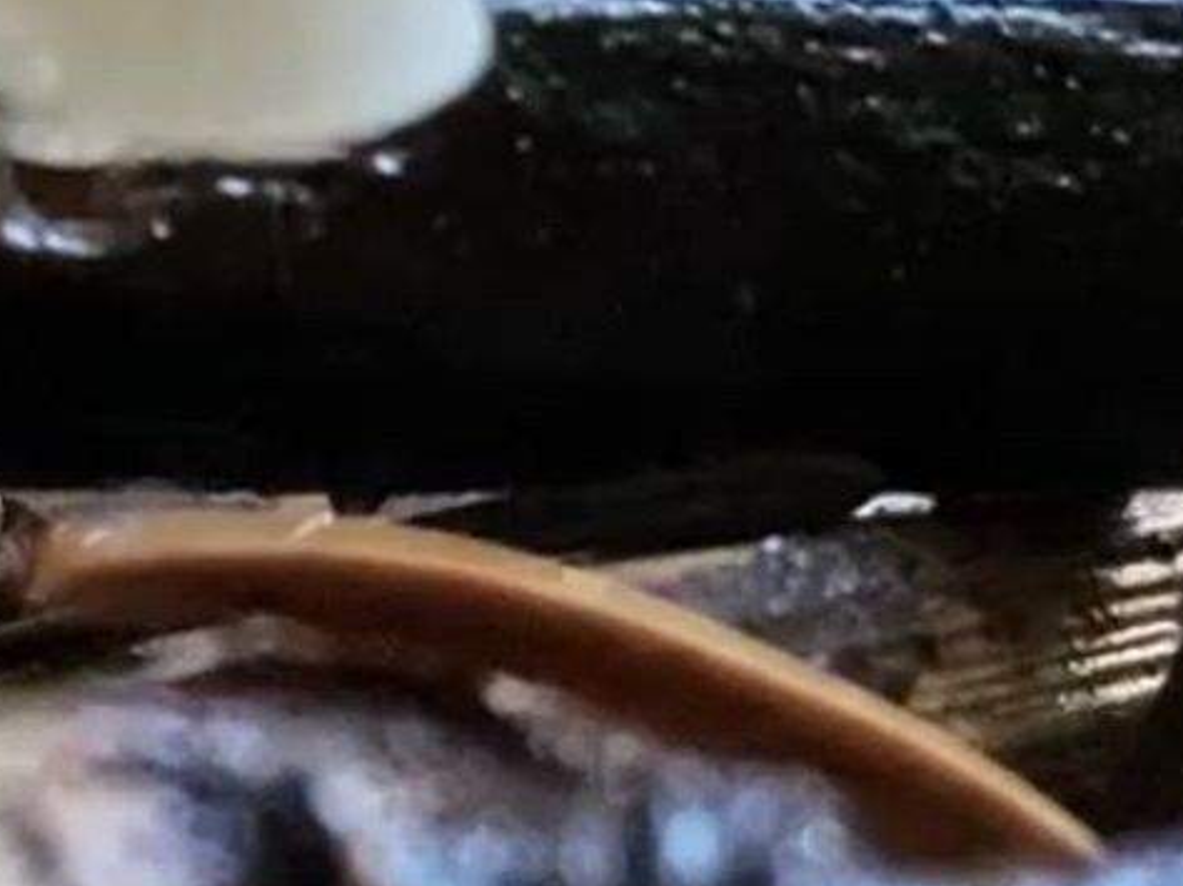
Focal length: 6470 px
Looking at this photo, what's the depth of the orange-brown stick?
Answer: Around 84 mm.
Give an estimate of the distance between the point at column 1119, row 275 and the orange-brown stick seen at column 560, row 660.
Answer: Around 16 mm.
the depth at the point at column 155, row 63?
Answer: Around 86 mm.
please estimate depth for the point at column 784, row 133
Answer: Around 94 mm.
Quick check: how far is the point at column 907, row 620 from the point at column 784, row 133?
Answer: Around 7 mm.
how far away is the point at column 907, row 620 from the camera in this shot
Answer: Around 95 mm.
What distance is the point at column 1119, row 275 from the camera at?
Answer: Around 95 mm.
